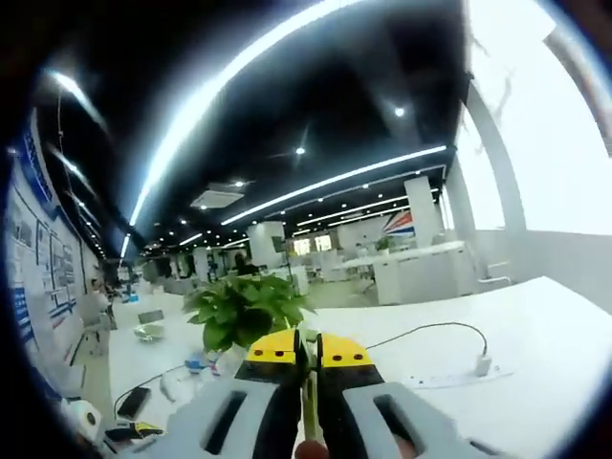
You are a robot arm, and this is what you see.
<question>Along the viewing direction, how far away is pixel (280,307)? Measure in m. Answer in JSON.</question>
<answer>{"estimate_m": 0.519}</answer>
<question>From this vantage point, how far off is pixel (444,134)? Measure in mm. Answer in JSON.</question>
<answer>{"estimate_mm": 2801}</answer>
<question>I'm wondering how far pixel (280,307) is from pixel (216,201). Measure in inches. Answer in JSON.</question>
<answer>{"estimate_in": 152.7}</answer>
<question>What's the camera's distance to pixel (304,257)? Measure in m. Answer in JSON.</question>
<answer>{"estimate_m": 5.047}</answer>
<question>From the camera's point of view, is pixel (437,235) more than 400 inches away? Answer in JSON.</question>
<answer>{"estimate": false}</answer>
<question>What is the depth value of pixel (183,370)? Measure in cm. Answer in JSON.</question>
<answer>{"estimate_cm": 49.1}</answer>
